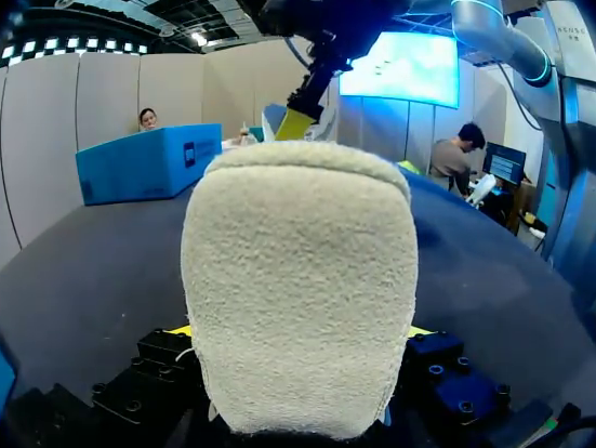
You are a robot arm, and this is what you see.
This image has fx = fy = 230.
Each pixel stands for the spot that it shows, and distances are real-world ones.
pixel (x=202, y=103) → pixel (x=114, y=267) length:
2.748 m
depth to pixel (x=196, y=145):
0.496 m
foreground pick, pixel (x=325, y=178) vs pixel (x=367, y=119):
Pixel (x=325, y=178)
farther of pixel (x=114, y=267) and pixel (x=151, y=154):
Pixel (x=151, y=154)
depth gap pixel (x=202, y=103) vs pixel (x=445, y=145):
0.798 m
d(pixel (x=367, y=119), pixel (x=325, y=178)):
2.312 m
Euclidean pixel (x=196, y=145)–pixel (x=445, y=145):
1.810 m
